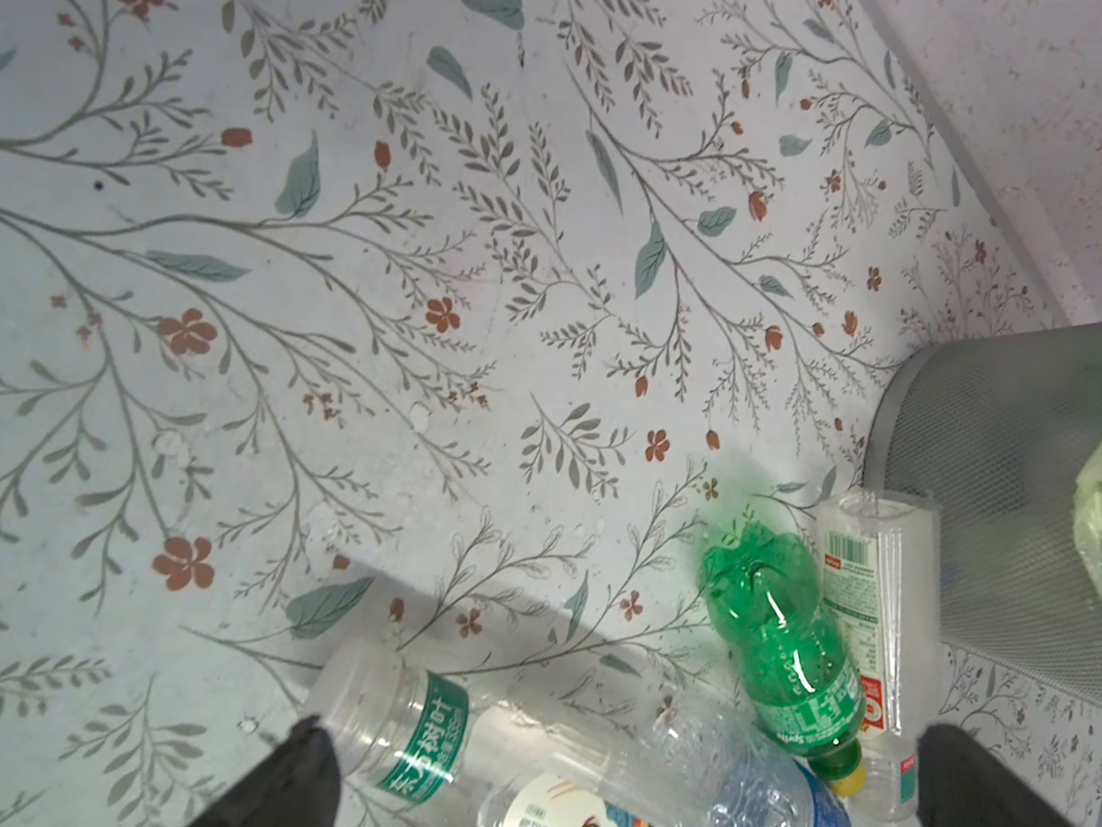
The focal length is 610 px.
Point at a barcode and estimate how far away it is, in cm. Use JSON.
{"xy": [848, 549], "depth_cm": 35.7}
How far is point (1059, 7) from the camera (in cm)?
41.7
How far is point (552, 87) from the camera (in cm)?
29.3
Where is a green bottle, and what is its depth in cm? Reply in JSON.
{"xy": [756, 572], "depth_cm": 31.1}
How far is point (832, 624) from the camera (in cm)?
32.5
